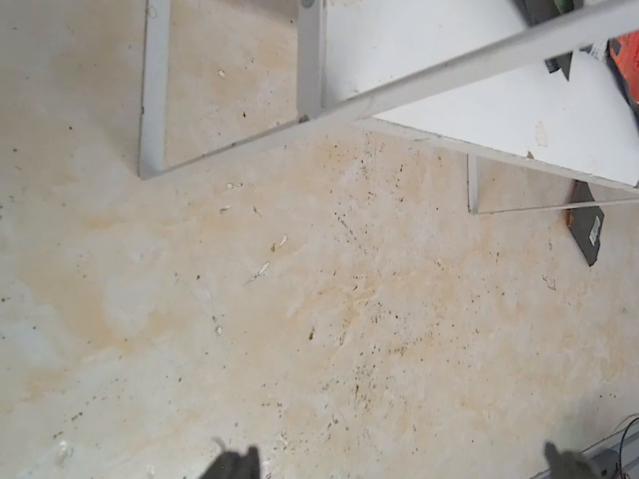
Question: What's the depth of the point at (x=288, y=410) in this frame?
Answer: 32.5 centimeters

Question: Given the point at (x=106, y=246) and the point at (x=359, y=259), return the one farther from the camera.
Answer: the point at (x=359, y=259)

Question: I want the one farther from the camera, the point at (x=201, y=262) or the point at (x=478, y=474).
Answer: the point at (x=478, y=474)

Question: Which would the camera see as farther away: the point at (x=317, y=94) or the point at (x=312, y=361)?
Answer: the point at (x=312, y=361)

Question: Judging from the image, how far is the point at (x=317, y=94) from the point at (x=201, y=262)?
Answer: 17.2 centimeters

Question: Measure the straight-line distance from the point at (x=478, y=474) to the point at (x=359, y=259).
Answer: 22.1 centimeters

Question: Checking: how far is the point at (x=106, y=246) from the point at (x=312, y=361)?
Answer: 14.5 centimeters

